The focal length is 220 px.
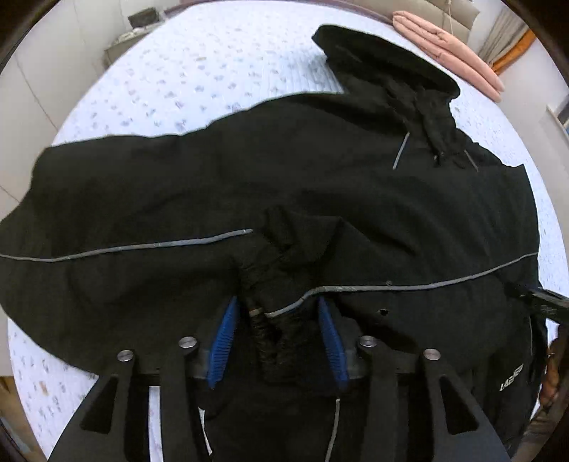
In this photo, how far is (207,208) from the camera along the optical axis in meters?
0.132

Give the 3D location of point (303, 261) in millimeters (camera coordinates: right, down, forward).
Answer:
(13, 10, 123)

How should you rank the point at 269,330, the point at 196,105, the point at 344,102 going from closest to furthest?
the point at 269,330 → the point at 344,102 → the point at 196,105

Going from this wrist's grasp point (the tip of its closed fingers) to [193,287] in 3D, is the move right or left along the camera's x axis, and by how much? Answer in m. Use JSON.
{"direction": "left", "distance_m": 0.050}

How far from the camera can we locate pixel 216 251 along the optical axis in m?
0.123

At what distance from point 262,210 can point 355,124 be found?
13.3 cm

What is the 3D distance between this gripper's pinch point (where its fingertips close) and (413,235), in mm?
104

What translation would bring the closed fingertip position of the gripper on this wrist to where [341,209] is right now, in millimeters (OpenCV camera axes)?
(41, -57, 10)

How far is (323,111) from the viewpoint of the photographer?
17.7cm

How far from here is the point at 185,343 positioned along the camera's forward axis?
0.233 feet

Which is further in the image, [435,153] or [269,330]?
[435,153]

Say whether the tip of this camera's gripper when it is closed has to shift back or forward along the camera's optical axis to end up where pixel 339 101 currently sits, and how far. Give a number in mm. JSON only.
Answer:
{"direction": "forward", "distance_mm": 49}

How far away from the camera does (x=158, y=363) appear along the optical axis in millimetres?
60

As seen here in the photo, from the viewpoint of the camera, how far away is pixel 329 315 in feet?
0.318

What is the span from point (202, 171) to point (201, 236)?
4.9cm

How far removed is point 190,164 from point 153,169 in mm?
28

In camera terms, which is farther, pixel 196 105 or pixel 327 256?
pixel 196 105

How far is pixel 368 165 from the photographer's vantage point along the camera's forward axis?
167mm

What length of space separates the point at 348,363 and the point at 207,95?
1.108 feet

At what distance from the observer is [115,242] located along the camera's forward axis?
11.4 centimetres

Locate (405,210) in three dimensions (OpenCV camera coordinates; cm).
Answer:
(9.0, -2.3, 14.1)

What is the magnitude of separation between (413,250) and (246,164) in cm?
13.3

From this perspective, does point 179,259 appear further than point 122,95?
No

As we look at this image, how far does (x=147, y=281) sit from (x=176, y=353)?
6.5 cm

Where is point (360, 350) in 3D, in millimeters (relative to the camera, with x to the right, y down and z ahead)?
(28, 39, 68)

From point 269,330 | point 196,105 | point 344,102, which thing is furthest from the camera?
point 196,105

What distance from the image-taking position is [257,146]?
154 millimetres
